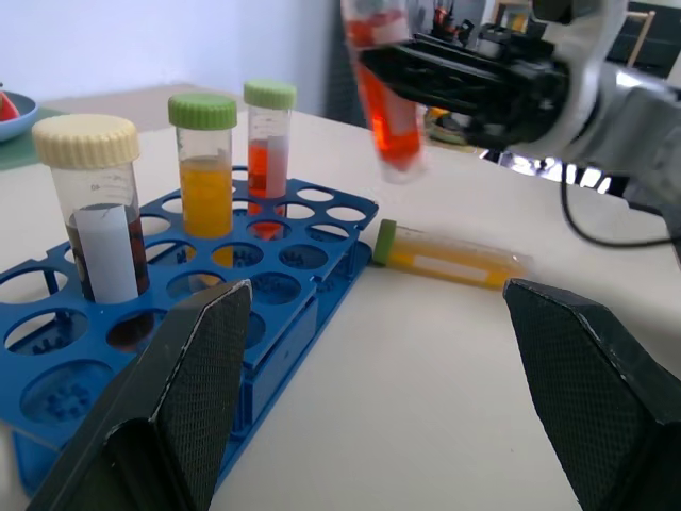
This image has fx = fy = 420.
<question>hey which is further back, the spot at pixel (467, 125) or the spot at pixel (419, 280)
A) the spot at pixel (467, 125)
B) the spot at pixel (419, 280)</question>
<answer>B</answer>
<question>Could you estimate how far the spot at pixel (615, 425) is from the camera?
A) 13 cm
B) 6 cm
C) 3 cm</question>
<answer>B</answer>
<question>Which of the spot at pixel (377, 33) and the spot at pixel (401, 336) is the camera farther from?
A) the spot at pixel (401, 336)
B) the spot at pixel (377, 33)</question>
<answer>A</answer>
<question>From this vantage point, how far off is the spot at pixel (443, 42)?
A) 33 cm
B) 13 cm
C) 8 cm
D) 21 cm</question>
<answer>D</answer>
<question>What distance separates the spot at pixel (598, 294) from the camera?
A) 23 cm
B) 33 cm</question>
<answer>B</answer>
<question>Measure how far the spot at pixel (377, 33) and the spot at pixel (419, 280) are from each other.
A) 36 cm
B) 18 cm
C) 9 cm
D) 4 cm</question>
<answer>B</answer>
